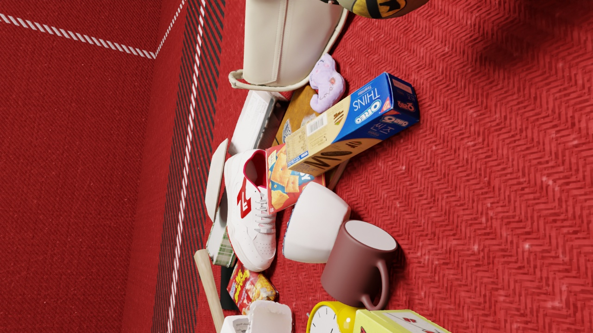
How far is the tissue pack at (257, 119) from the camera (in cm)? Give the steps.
Opposite edges: (258, 90), (234, 154)
Actual size ~ 14.8 cm
Apparent size = sqrt((258 - 234)**2 + (154 - 90)**2) = 68 px
Focal length ~ 430 px
Distance from the camera = focal length * actual size / apparent size = 430 * 14.8 / 68 = 93.6 cm
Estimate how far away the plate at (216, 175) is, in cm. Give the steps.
Opposite edges: (225, 138), (211, 220)
Actual size ~ 18.3 cm
Apparent size = sqrt((225 - 211)**2 + (220 - 138)**2) = 83 px
Distance from the camera = focal length * actual size / apparent size = 430 * 18.3 / 83 = 94.8 cm
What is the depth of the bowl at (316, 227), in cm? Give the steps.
Opposite edges: (332, 190), (296, 261)
Actual size ~ 11.2 cm
Apparent size = sqrt((332 - 296)**2 + (261 - 190)**2) = 80 px
Distance from the camera = focal length * actual size / apparent size = 430 * 11.2 / 80 = 60.2 cm
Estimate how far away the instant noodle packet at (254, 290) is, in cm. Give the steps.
Opposite edges: (238, 261), (263, 300)
Actual size ~ 9.1 cm
Apparent size = sqrt((263 - 238)**2 + (300 - 261)**2) = 46 px
Distance from the camera = focal length * actual size / apparent size = 430 * 9.1 / 46 = 85.1 cm
